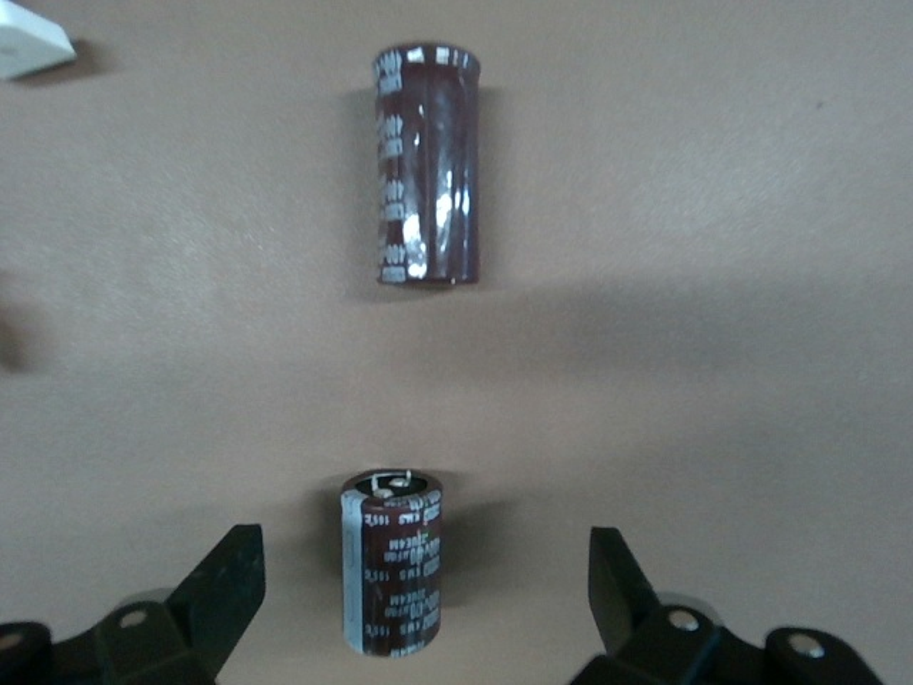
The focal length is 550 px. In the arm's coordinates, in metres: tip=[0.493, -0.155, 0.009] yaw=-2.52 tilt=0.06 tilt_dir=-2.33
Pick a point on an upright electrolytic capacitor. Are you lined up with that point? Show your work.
Upright electrolytic capacitor: pixel (393, 564)
Spot straight below the gripper: (426, 557)
Error right in the image ≈ -0.008 m
Error up in the image ≈ 0.004 m
Image right, in the arm's axes = (cos(yaw), sin(yaw)) = (cos(-2.52), sin(-2.52)) = (-0.813, -0.582)
Image up, in the arm's axes = (-sin(yaw), cos(yaw)) = (0.582, -0.813)
Move = error right * image right + error up * image up = -0.008 * (-0.813, -0.582) + 0.004 * (0.582, -0.813) = (0.009, 0.001) m
Goal = tip + move = (0.493, -0.155) + (0.009, 0.001) = (0.502, -0.154) m
Distance to move = sqrt(0.009^2 + 0.001^2) = 0.009 m
Lined up (within 0.02 m)? 0.009 < 0.02, so yes
